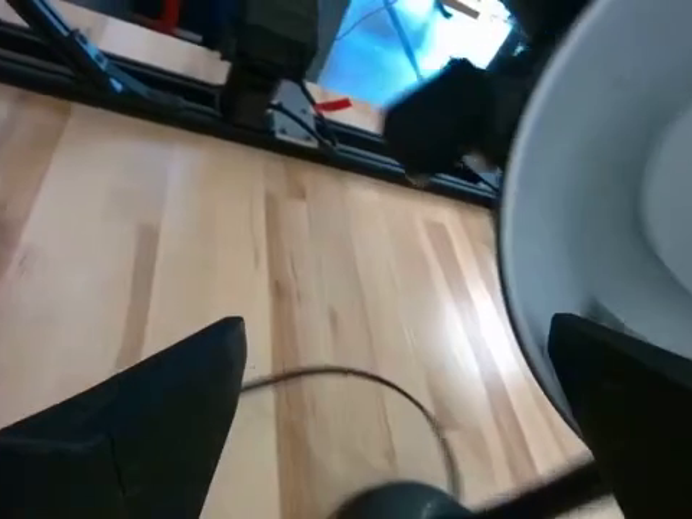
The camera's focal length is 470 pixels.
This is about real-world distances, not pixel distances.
Can you measure the point at (480,104) to the point at (80,289)? A rough figure will do. 0.32 m
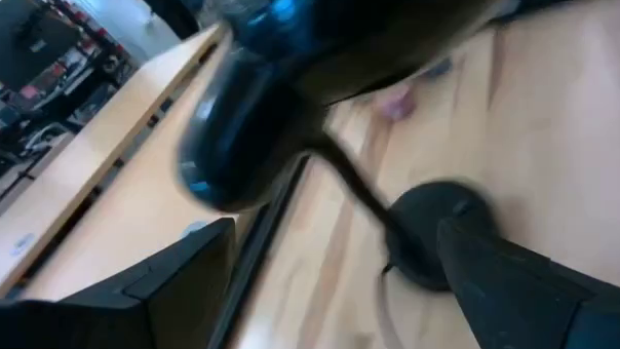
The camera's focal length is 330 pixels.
Can you measure the point at (501,257) to the point at (80,157)? A rough figure will do. 1.63 m
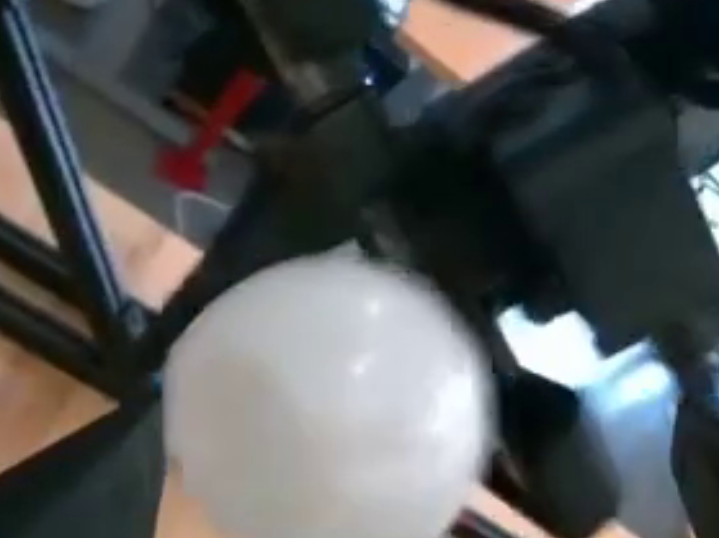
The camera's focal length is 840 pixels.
Can you measure the point at (588,91) to the point at (29,70)? A rough figure will do. 0.33 m
